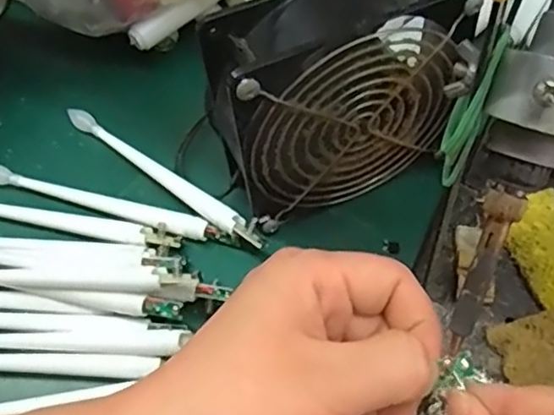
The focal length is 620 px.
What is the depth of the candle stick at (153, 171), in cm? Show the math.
Opposite edges: (69, 108), (264, 245)
Actual size: about 13.1 cm
Apparent size = sqrt((264 - 69)^2 + (245 - 108)^2) = 238 px
Depth = focal length * actual size / apparent size = 620 * 13.1 / 238 = 34.1 cm
